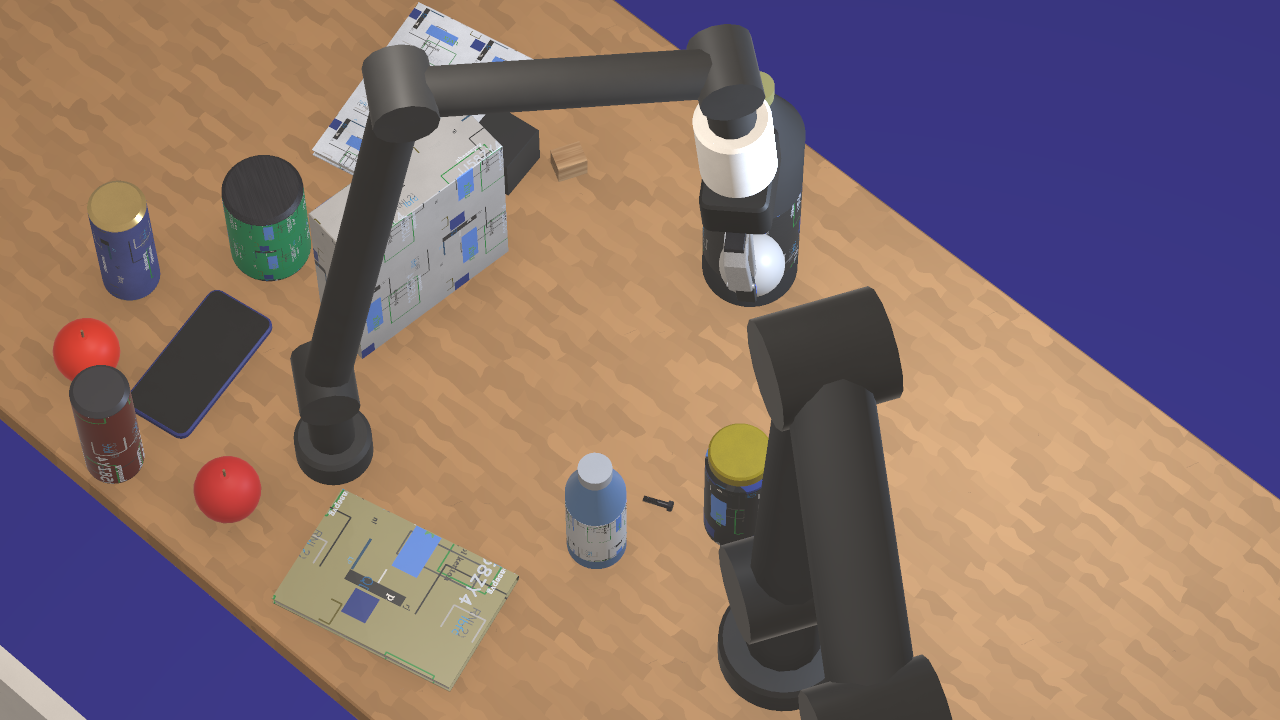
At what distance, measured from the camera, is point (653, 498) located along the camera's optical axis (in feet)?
12.850

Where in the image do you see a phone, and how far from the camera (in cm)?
[199, 363], 398.0 cm

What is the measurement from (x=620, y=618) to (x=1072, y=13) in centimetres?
147.6

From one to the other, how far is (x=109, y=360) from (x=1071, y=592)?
2.902ft

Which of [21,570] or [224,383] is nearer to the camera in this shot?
[224,383]

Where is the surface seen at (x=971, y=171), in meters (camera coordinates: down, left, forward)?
(-0.214, -0.377, 4.996)

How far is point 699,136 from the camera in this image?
11.716ft

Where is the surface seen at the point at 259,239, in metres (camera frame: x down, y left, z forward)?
(-0.109, 0.343, 3.958)

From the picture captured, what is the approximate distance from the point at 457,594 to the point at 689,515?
0.221 metres

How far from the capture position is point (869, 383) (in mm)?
3249

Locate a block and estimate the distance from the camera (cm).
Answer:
(569, 161), 406.4 cm

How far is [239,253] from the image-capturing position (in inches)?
157.46

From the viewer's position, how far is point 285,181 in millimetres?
3953

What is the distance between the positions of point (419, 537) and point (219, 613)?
88.5 centimetres

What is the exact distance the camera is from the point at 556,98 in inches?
136.18

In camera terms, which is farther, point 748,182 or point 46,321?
point 46,321

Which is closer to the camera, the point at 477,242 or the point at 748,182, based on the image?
the point at 748,182

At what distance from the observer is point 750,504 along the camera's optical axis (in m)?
3.816

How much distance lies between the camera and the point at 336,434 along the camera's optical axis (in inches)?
152.50
